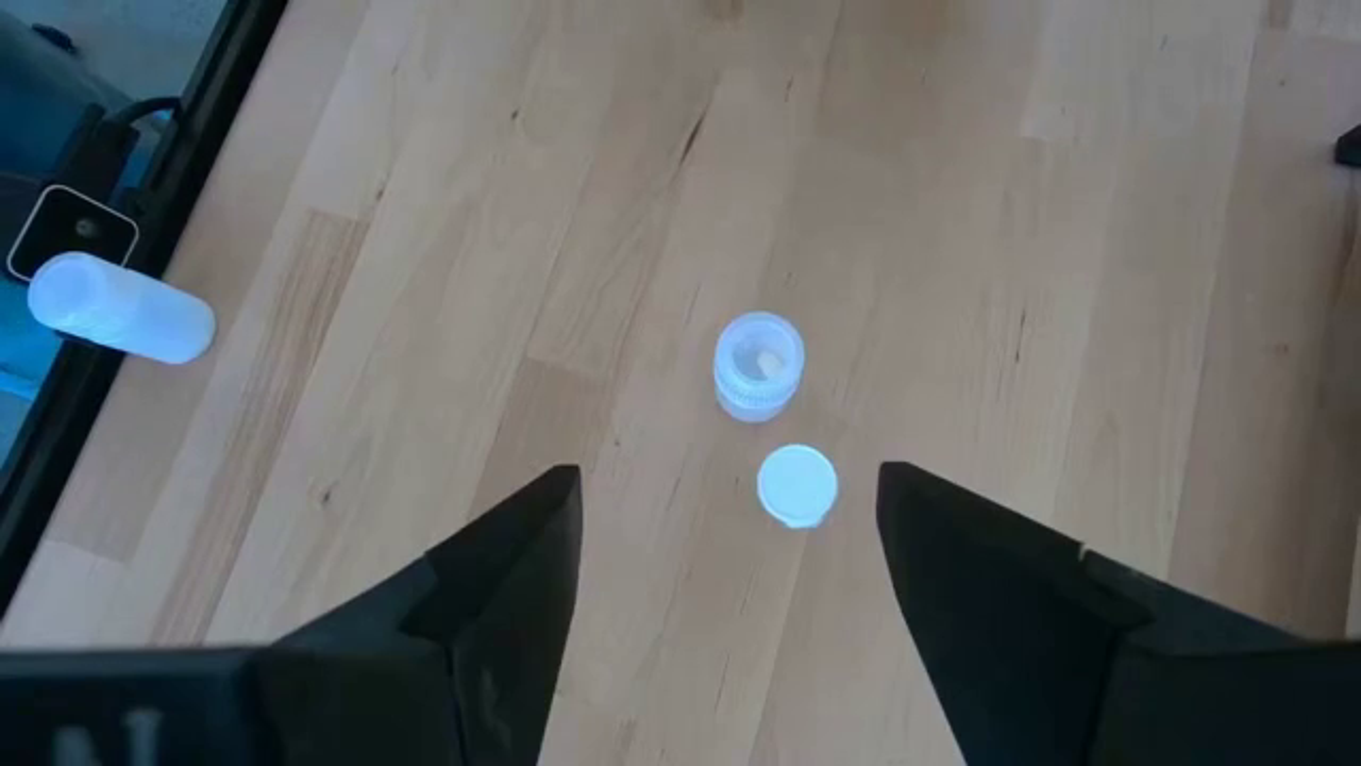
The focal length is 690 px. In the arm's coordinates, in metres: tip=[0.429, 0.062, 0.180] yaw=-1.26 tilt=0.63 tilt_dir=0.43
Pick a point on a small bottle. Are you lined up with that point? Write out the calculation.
Small bottle: at (96, 301)
Going straight down, the gripper lands at: (744, 536)
Gap right in the image ≈ -0.255 m
Gap up in the image ≈ 0.088 m
Image right, in the arm's axes = (cos(yaw), sin(yaw)) = (cos(-1.26), sin(-1.26)) = (0.306, -0.952)
Image up, in the arm's axes = (-sin(yaw), cos(yaw)) = (0.952, 0.306)
Move = gap right × image right + gap up × image up = -0.255 × (0.306, -0.952) + 0.088 × (0.952, 0.306) = (0.006, 0.270) m
Goal = tip + move = (0.429, 0.062) + (0.006, 0.270) = (0.435, 0.332) m
Distance to move = √(0.006² + 0.270²) = 0.270 m
Lined up (within 0.02 m)? 0.270 ≥ 0.02, so no
